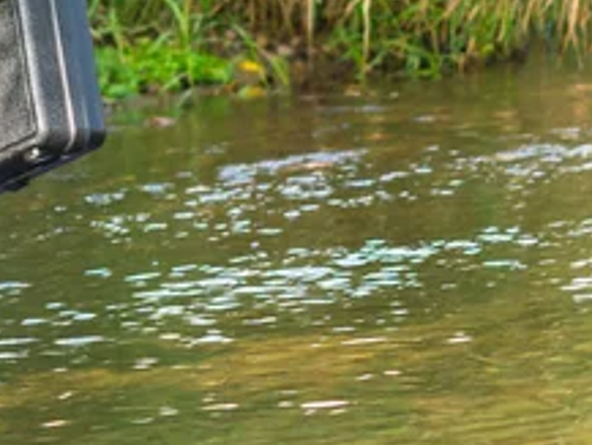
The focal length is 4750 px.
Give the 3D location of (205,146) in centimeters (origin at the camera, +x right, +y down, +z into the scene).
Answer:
(-22, -19, 1155)

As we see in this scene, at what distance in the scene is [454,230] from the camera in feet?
29.2

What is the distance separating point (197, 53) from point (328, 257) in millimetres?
5183

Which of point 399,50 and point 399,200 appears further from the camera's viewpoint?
point 399,50

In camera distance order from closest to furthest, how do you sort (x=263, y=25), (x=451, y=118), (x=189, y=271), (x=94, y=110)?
(x=94, y=110), (x=189, y=271), (x=451, y=118), (x=263, y=25)

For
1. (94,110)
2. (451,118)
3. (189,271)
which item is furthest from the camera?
(451,118)

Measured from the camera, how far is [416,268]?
8.24 meters

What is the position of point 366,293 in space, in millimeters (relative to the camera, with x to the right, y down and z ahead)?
(117, 117, 7880)

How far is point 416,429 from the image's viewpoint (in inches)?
240

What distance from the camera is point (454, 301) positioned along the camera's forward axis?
7.68m

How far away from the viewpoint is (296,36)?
14.0m

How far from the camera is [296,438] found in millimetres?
6123

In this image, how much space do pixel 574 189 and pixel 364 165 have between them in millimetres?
1085

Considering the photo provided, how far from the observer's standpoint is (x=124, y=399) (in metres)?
6.72

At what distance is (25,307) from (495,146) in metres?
2.73

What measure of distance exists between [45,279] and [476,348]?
71.6 inches

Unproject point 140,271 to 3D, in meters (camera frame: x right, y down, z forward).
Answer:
(-0.28, 0.09, 8.61)

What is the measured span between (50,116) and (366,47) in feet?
22.1

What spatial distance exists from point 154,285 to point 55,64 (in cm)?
178

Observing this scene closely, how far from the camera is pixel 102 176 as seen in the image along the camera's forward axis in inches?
431

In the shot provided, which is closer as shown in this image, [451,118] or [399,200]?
[399,200]

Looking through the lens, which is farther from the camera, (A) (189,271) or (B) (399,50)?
(B) (399,50)

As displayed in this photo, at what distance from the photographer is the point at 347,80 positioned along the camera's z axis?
44.3 feet
